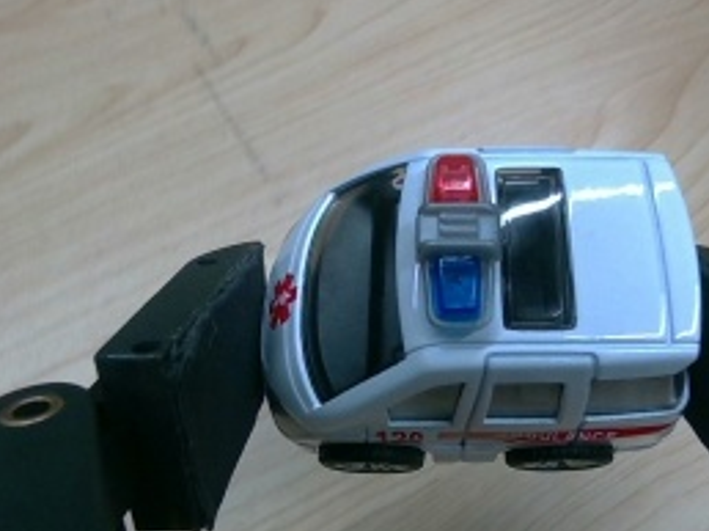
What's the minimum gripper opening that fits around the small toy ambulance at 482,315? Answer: Approx. 7 centimetres
